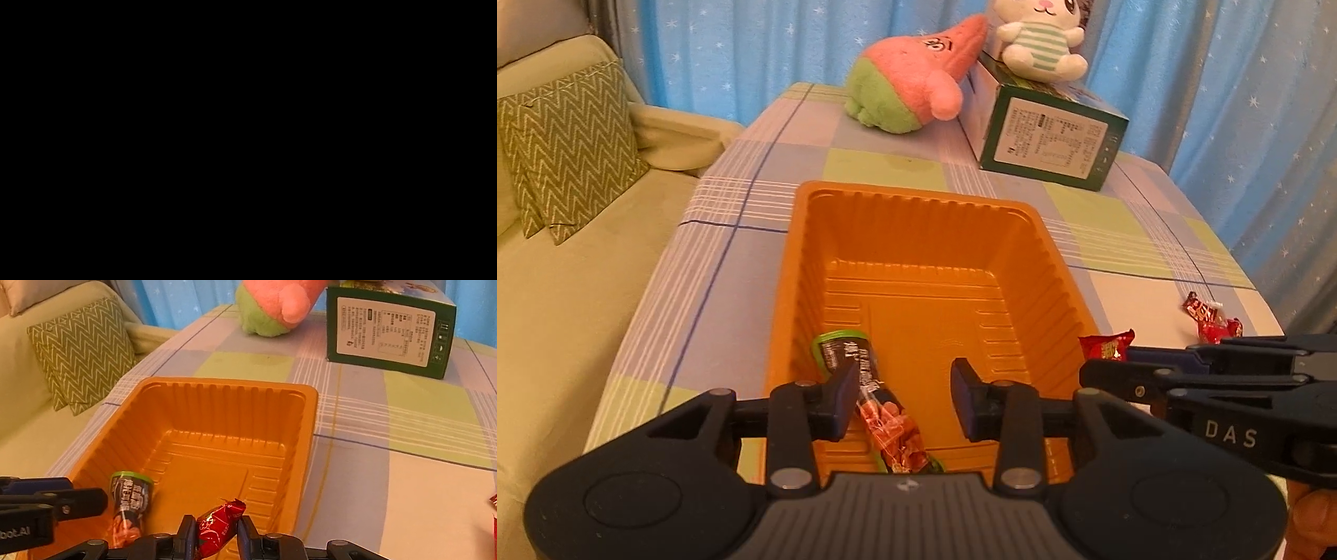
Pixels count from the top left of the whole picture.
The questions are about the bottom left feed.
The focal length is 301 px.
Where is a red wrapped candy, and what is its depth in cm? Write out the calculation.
Position in the image: (219, 526)
Endpoints: (209, 511), (226, 544)
Span in pixels = sqrt((226 - 209)^2 + (544 - 511)^2) = 37 px
True span: about 1.7 cm
Distance from the camera = focal length * true span / span in pixels = 301 * 1.7 / 37 = 13.8 cm
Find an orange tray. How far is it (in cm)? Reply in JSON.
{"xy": [309, 414], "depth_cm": 26.9}
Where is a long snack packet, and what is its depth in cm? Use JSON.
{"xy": [129, 499], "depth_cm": 27.8}
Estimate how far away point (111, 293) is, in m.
1.18
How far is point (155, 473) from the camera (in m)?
0.34
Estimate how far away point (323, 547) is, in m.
0.24
